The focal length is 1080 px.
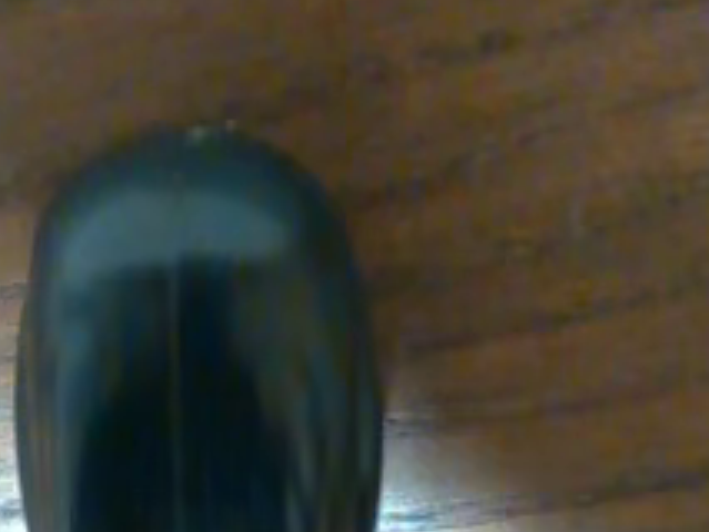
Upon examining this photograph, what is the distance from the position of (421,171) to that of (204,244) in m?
0.017

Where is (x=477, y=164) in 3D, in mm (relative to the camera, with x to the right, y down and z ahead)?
(8, -7, 75)

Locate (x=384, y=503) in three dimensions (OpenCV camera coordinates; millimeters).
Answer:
(2, 19, 84)

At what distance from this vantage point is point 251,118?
74 millimetres

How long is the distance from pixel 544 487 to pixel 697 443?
12mm

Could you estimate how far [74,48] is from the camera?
7.3 cm

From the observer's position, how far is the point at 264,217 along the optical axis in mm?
68

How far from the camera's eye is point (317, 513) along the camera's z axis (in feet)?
0.227

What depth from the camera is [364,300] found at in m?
0.077

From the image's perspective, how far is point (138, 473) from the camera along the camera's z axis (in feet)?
0.218

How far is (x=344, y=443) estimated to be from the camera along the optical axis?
70mm

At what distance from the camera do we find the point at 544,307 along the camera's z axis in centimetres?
7.9

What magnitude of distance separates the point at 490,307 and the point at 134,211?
27 millimetres

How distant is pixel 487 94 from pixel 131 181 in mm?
24

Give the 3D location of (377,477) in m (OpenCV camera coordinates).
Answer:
(0.002, 0.015, 0.075)

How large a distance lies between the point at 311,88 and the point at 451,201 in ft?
0.040

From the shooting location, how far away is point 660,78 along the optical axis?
0.074 metres
